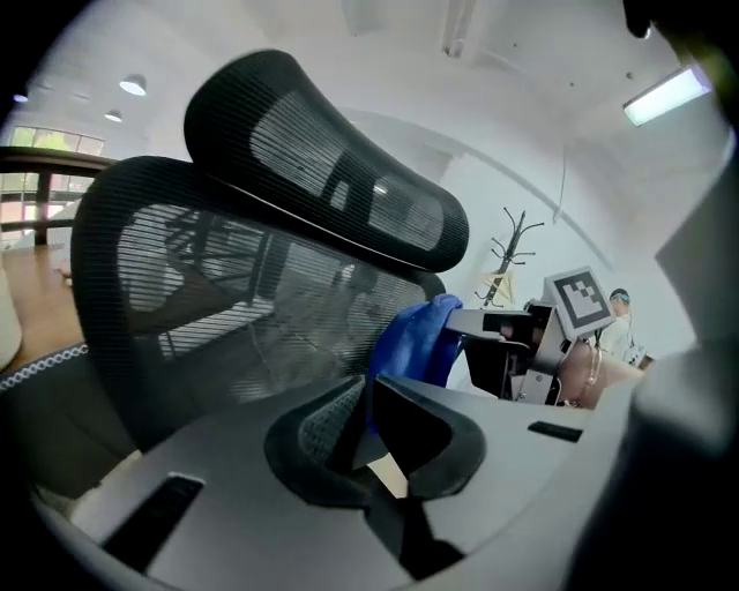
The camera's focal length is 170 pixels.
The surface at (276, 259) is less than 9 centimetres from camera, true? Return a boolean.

false

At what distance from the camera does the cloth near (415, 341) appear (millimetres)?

about 168 millimetres

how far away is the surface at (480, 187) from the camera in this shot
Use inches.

about 45.7 inches

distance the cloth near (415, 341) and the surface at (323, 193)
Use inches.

about 6.8 inches

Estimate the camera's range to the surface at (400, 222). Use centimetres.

about 22.7 centimetres

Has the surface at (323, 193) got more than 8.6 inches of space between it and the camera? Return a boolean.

false

